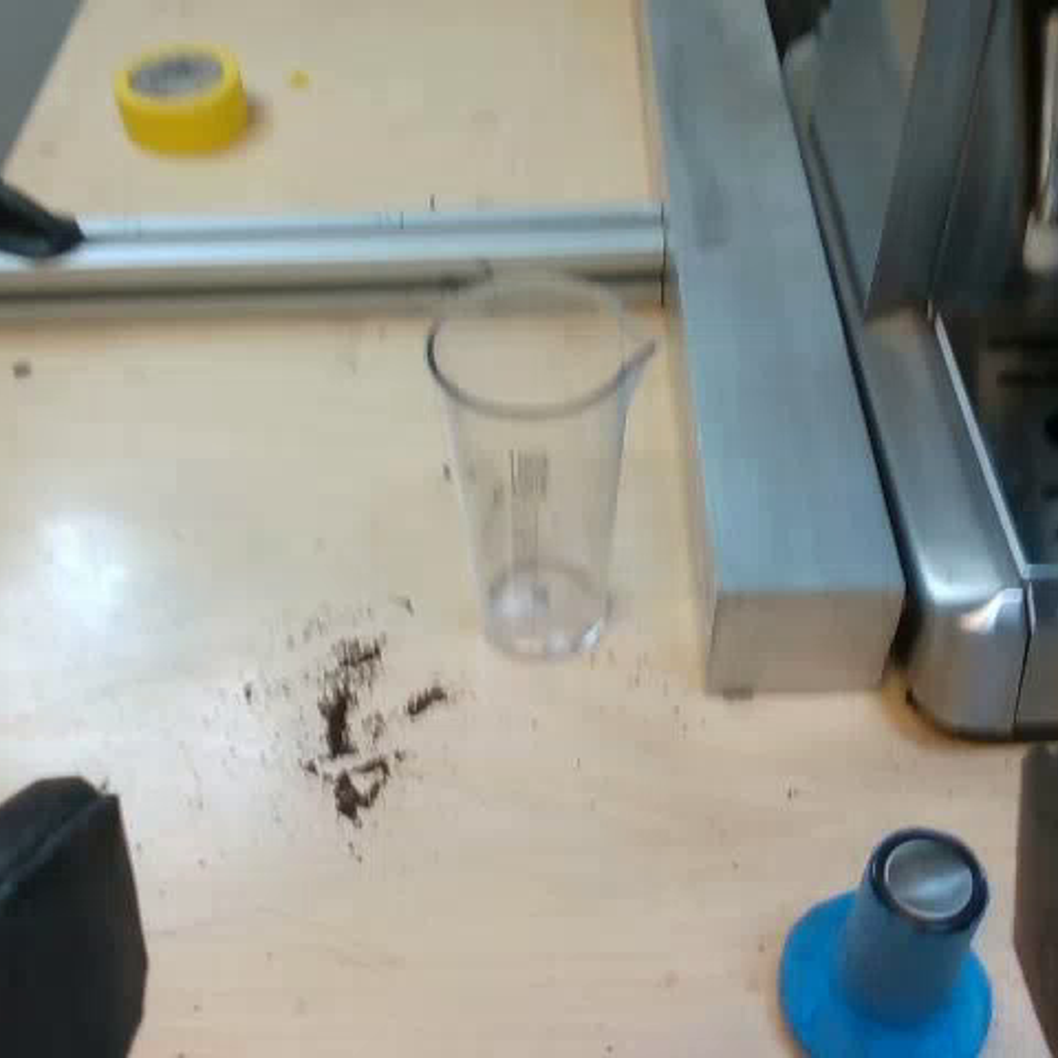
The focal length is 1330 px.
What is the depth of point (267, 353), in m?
0.503
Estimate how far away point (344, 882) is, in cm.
36.0
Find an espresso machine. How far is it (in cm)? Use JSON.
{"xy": [970, 596], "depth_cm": 35.4}
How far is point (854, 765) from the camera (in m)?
0.381
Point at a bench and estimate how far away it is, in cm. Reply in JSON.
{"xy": [89, 574], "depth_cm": 43.4}
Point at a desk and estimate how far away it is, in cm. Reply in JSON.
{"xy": [155, 574], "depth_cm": 43.3}
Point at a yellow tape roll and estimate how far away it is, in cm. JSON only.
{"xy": [179, 100], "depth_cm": 57.5}
